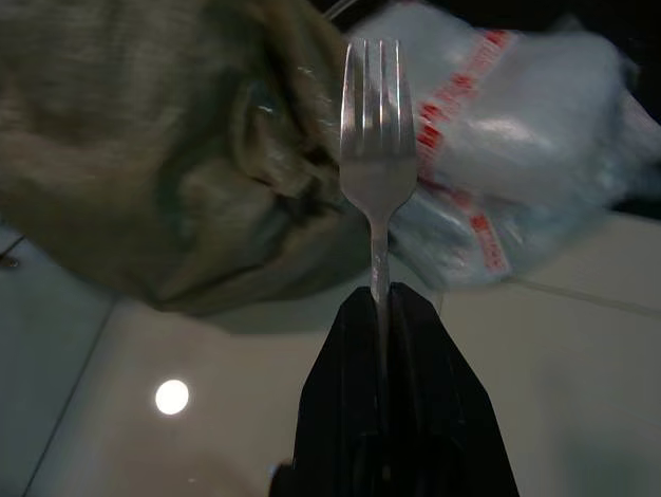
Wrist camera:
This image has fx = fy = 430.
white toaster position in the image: Not found.
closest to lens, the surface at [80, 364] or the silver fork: The silver fork.
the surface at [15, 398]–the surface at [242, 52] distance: 80.1 cm.
